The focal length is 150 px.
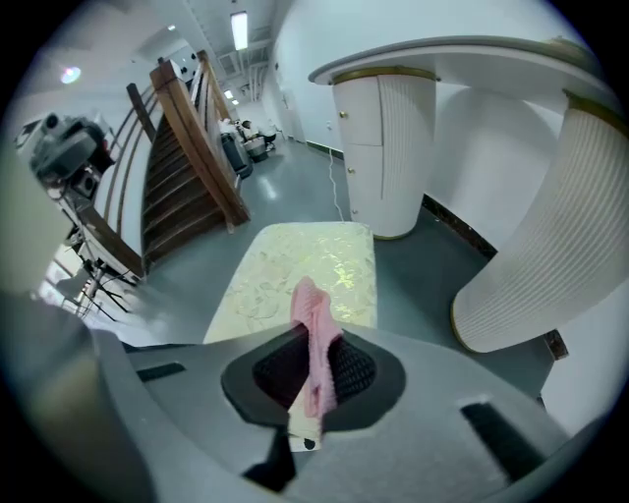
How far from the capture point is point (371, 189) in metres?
0.585

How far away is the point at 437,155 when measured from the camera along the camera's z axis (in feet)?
1.986

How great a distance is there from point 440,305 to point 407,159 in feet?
1.947

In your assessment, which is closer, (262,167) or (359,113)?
(359,113)

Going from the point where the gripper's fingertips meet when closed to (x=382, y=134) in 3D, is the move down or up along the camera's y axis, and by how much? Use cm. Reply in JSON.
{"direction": "up", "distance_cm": 42.4}

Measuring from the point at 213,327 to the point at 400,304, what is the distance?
0.629m

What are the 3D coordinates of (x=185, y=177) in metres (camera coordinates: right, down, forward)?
(-1.523, -0.803, 1.300)

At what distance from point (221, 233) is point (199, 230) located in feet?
1.048

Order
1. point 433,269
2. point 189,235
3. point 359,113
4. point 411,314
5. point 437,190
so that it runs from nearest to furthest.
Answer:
point 359,113 → point 411,314 → point 433,269 → point 437,190 → point 189,235

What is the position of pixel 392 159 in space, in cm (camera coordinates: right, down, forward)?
(27.7, -31.0, 45.1)

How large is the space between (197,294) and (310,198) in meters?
1.099

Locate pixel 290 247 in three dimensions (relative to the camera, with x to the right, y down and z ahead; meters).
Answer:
(-0.046, 0.002, 0.270)

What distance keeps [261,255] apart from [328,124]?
2048mm

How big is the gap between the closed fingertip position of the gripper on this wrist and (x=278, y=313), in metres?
0.103

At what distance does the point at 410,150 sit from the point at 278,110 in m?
4.725

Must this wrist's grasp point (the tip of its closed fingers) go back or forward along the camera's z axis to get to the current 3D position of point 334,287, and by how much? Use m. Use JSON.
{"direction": "forward", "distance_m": 0.096}

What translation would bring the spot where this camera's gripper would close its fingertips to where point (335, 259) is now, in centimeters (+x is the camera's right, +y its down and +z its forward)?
(3.9, -3.1, 12.7)

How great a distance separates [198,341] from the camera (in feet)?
1.936

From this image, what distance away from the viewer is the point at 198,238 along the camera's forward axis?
1229 mm

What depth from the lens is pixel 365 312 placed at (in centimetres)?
17.4

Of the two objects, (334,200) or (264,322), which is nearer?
(264,322)

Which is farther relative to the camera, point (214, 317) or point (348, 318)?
point (214, 317)

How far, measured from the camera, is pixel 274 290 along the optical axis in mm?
216

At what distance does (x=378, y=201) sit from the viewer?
2.001 feet

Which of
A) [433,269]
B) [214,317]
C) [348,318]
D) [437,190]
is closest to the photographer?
[348,318]

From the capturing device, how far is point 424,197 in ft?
2.755

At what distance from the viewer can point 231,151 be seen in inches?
68.87
